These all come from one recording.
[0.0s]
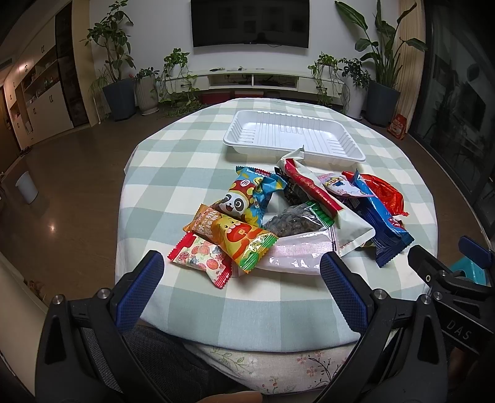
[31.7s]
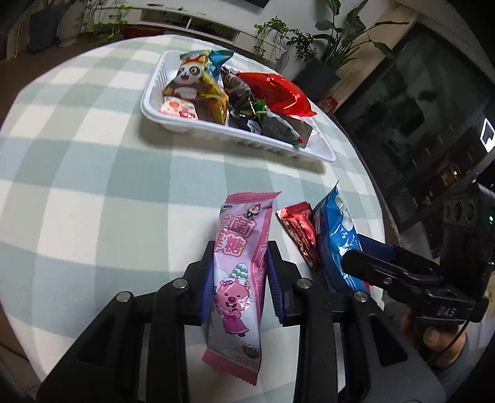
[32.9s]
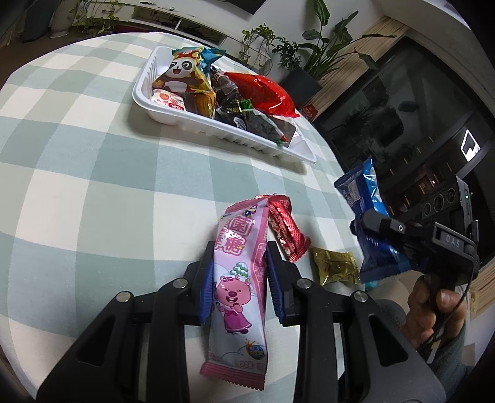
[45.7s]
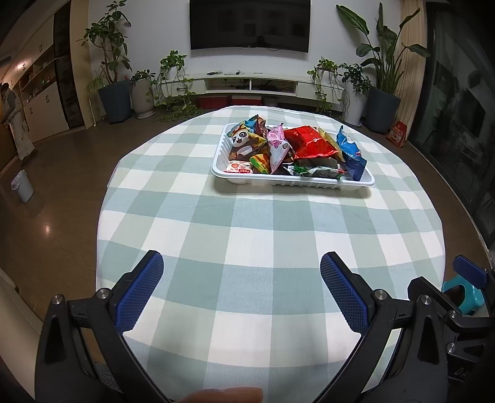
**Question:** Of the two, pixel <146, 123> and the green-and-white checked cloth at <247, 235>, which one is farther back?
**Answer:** pixel <146, 123>

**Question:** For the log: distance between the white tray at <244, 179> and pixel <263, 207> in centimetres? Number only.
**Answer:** 5.4

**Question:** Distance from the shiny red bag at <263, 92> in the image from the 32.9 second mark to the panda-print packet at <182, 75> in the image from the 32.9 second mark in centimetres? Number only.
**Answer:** 11.7

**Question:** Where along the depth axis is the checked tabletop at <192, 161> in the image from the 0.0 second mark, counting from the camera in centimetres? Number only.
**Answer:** 35.0

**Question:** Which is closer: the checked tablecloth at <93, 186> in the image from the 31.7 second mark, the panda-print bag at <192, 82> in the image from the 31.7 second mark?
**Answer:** checked tablecloth

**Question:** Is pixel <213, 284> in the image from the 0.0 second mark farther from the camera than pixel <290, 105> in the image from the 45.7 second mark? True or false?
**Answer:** false

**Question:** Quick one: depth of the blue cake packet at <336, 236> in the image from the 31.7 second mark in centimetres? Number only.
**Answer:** 16.0

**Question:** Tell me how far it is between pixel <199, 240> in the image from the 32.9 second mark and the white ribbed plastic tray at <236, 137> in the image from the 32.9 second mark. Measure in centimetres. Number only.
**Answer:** 12.1

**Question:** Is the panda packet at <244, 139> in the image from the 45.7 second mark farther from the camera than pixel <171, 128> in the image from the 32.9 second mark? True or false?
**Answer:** true

